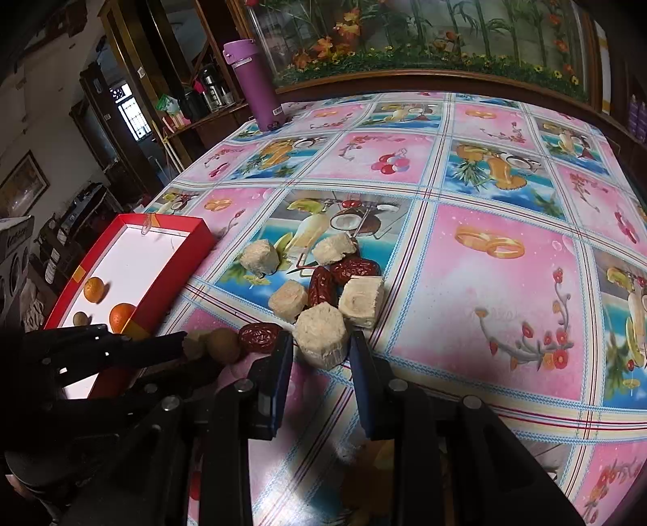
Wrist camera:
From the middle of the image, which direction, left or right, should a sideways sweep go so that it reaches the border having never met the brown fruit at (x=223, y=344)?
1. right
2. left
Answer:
1
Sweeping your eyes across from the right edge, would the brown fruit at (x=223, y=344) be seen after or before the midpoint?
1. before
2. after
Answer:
2
